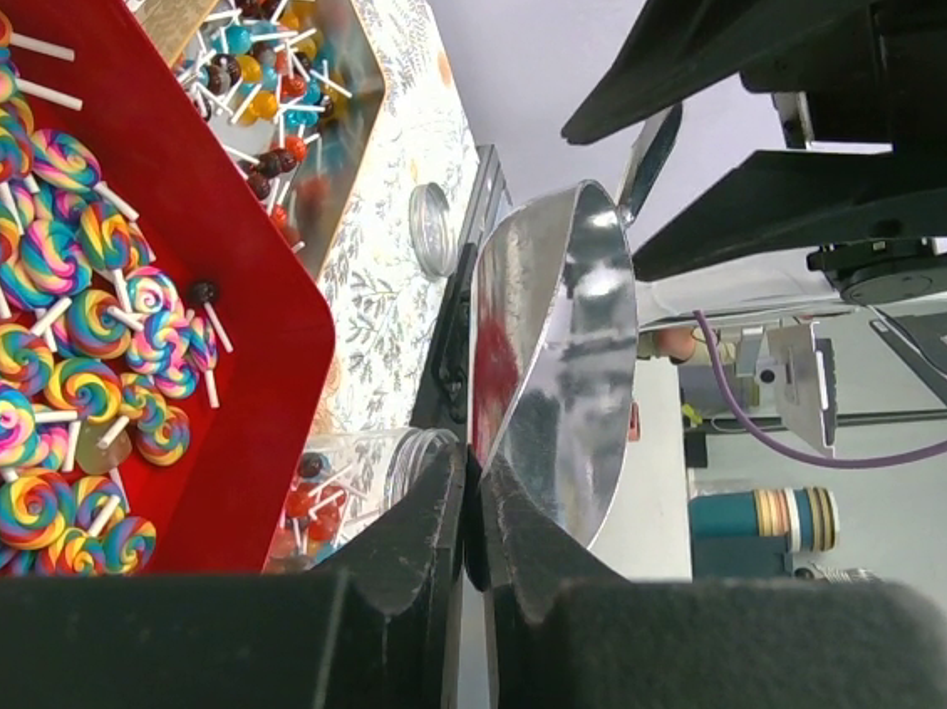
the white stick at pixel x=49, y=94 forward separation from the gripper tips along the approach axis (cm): 13
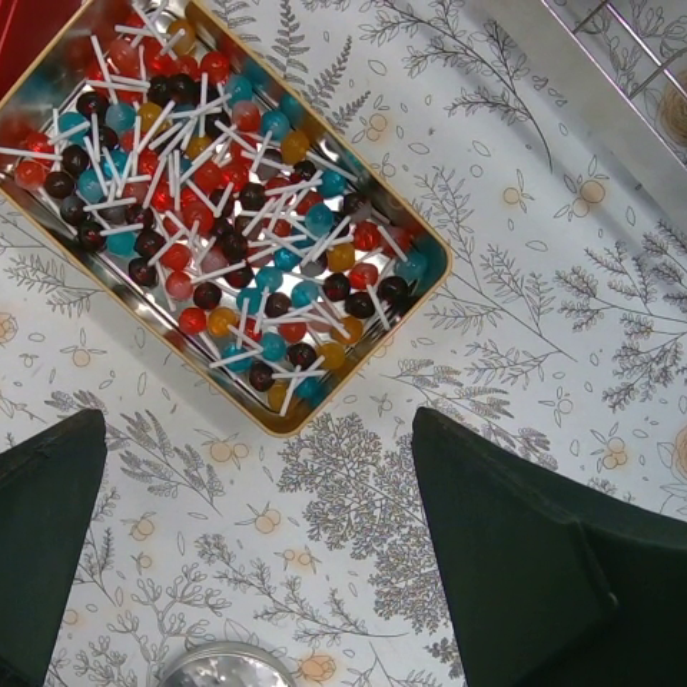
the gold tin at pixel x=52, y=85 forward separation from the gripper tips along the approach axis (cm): 17
